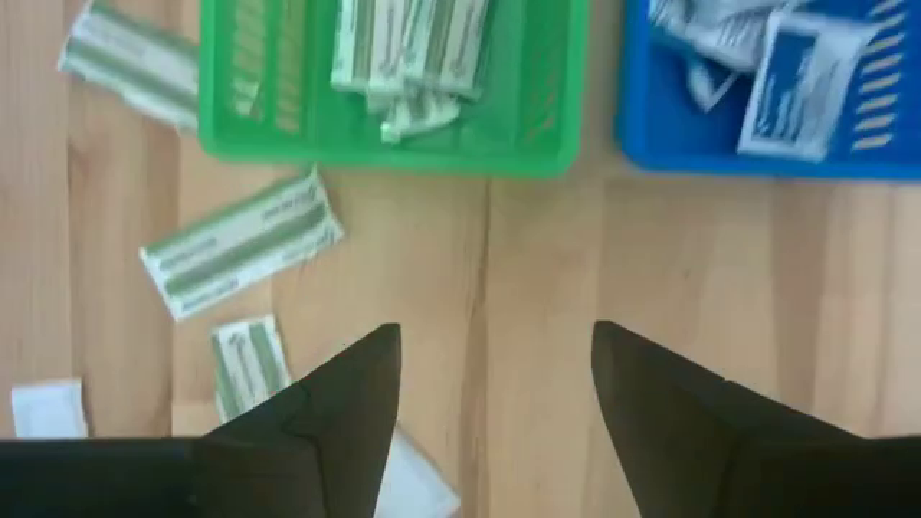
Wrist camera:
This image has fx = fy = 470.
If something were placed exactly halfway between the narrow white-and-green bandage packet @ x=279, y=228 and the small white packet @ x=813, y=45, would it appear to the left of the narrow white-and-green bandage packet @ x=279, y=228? no
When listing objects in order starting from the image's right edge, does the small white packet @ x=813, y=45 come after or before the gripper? before
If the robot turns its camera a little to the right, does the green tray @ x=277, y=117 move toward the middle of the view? no
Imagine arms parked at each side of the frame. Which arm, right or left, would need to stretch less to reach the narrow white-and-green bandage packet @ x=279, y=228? left
